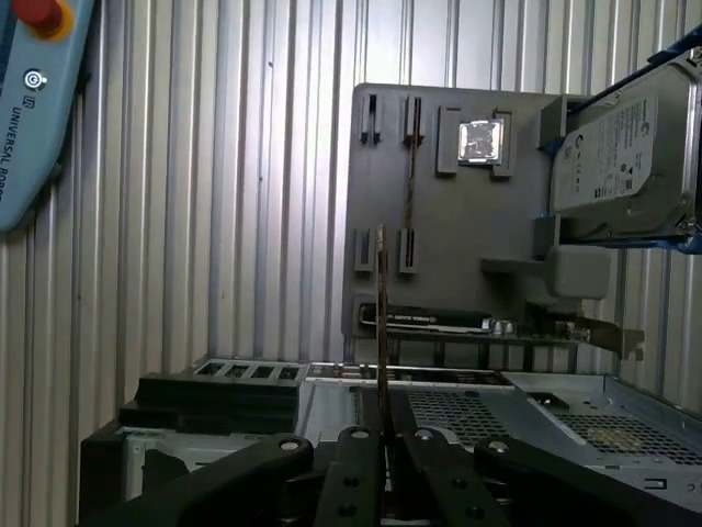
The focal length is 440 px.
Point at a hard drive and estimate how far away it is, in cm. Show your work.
Pixel: (625, 178)
Opposite edges: (626, 85), (626, 246)
Size in pixels = 246 − 85 = 161 px
Actual size ≈ 10.3 cm
Depth = focal length × actual size ÷ size in pixels = 440 × 10.3 ÷ 161 = 28.1 cm
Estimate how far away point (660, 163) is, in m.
0.240
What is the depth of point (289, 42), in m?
0.369
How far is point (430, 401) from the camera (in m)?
0.292
